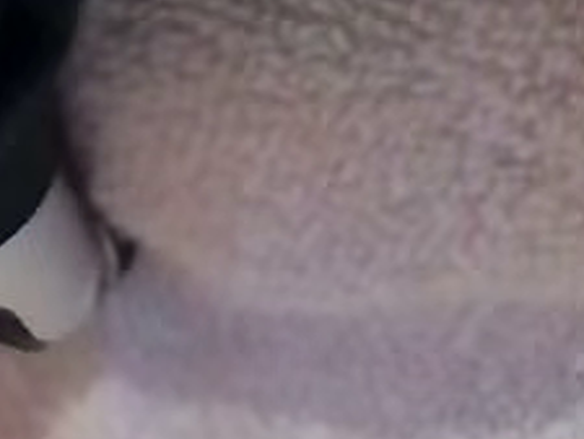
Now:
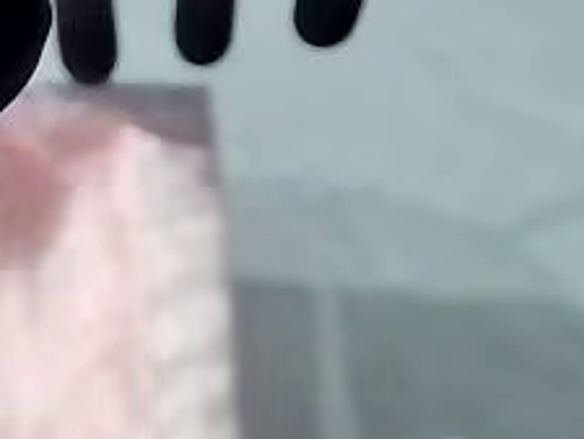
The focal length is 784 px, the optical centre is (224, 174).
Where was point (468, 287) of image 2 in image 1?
out of view
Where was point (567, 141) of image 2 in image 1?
out of view
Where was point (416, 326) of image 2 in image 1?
out of view
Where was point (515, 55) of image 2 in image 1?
out of view
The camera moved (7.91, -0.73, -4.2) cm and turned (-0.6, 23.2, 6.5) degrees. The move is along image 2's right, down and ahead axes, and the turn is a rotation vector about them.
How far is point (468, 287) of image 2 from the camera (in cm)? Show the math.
Match in image 1: out of view, so can't triangulate
Estimated depth ≈ 28.6 cm
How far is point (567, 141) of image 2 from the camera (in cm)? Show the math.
Match in image 1: out of view, so can't triangulate
Estimated depth ≈ 31.7 cm
